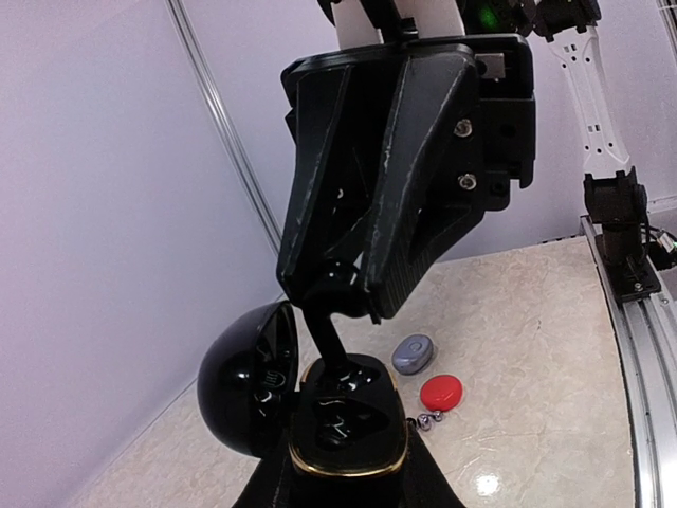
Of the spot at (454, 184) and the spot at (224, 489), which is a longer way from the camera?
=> The spot at (224, 489).
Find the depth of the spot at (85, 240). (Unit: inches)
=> 22.6 in.
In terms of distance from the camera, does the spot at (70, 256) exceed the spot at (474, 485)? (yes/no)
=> Yes.
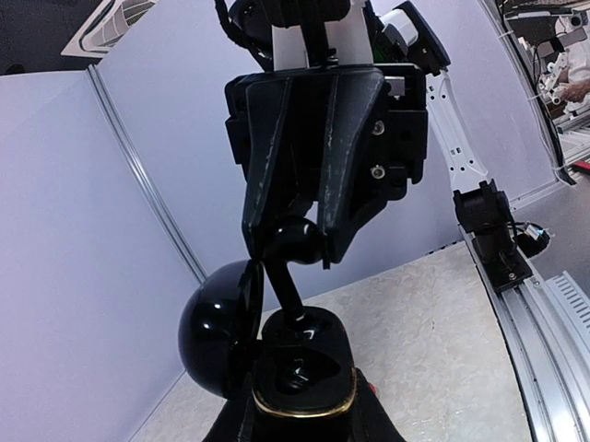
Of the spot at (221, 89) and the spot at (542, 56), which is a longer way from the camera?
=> The spot at (221, 89).
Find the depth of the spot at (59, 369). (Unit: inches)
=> 19.5 in.
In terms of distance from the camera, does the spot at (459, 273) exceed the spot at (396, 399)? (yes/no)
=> Yes.
